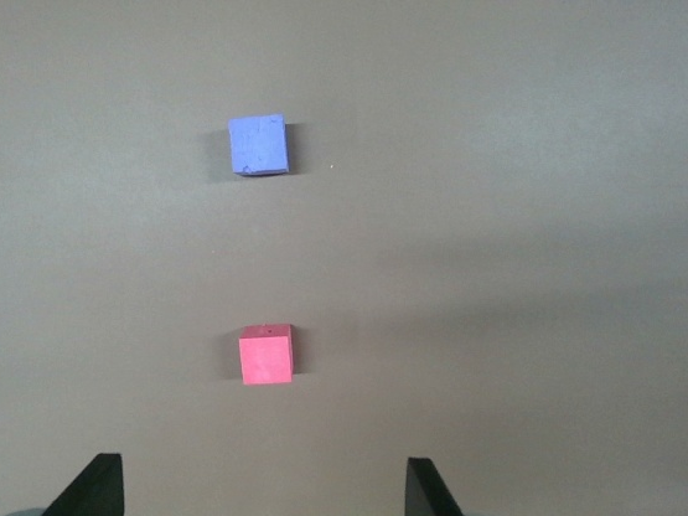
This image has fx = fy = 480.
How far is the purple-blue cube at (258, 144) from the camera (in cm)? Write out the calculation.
Physical size: about 6.4 cm
Edge pixels: (256, 115), (261, 175)
Size in pixels = sqrt((261 - 256)^2 + (175 - 115)^2) = 60 px
Depth = focal length * physical size / size in pixels = 480 * 6.4 / 60 = 51.2 cm
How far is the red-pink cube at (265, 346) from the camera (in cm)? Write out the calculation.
Physical size: about 7.3 cm
Edge pixels: (265, 325), (265, 383)
Size in pixels = 383 - 325 = 58 px
Depth = focal length * physical size / size in pixels = 480 * 7.3 / 58 = 60.4 cm
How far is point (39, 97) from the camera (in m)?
0.585
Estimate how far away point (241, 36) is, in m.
0.566
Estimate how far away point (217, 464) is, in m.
0.679
